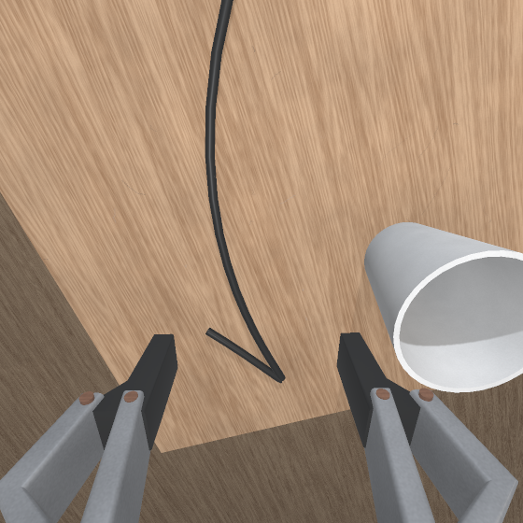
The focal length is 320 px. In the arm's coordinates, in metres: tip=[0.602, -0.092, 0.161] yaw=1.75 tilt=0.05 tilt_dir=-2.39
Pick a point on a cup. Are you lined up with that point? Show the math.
Cup: at (453, 309)
Spot straight below the gripper: (260, 261)
Error right in the picture ≈ 0.132 m
Error up in the picture ≈ -0.017 m
Picture right, in the arm's axes = (cos(yaw), sin(yaw)) = (cos(1.75), sin(1.75)) = (-0.178, 0.984)
Picture up, in the arm's axes = (-sin(yaw), cos(yaw)) = (-0.984, -0.178)
Move = error right × picture right + error up × picture up = 0.132 × (-0.178, 0.984) + (-0.017) × (-0.984, -0.178) = (-0.007, 0.133) m
New position = tip + move = (0.602, -0.092) + (-0.007, 0.133) = (0.595, 0.041) m
Distance to move = √((-0.007)² + 0.133²) = 0.133 m
Lined up (within 0.02 m)? 0.133 ≥ 0.02, so no
